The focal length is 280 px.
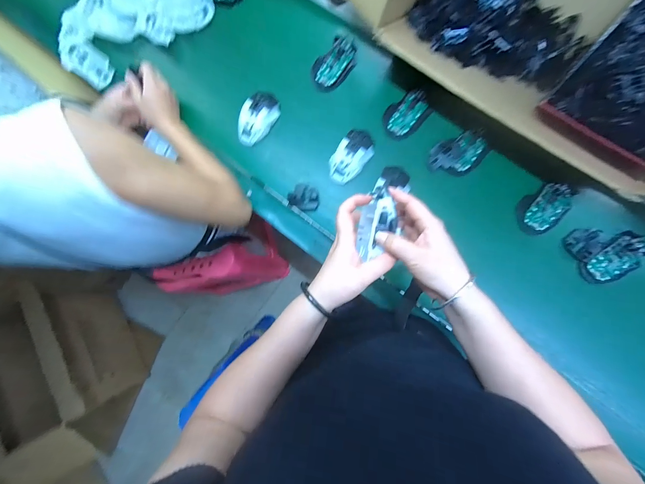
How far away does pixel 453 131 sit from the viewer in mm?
559

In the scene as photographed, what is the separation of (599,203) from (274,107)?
65.6 cm

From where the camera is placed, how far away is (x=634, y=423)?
0.494 meters

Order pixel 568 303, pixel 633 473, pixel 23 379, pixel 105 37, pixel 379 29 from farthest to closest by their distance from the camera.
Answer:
pixel 23 379 > pixel 105 37 > pixel 568 303 > pixel 379 29 > pixel 633 473

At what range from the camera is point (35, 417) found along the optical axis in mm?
1213

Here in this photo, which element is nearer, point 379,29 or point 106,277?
point 379,29

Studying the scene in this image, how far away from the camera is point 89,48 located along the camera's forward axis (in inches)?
25.34

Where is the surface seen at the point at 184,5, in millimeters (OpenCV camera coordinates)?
(-310, -531, 623)

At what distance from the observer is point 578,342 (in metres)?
0.515

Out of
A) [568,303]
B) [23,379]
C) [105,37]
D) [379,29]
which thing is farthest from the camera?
[23,379]

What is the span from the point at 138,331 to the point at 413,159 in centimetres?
156.1

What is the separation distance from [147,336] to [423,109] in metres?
1.638

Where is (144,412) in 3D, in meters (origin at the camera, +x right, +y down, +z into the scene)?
(-0.880, 0.842, 1.367)

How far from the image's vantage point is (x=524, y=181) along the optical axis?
53.5cm

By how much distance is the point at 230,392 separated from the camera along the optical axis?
330mm

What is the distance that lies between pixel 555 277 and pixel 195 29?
0.927 metres

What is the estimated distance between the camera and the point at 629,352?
0.504 m

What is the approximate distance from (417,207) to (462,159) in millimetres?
309

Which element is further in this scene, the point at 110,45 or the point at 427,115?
the point at 110,45

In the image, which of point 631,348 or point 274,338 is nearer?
point 274,338

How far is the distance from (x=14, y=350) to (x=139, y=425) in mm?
620

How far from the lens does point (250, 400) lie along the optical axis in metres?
0.317

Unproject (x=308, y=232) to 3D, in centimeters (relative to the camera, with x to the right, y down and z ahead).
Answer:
(-3.0, -1.9, 58.4)
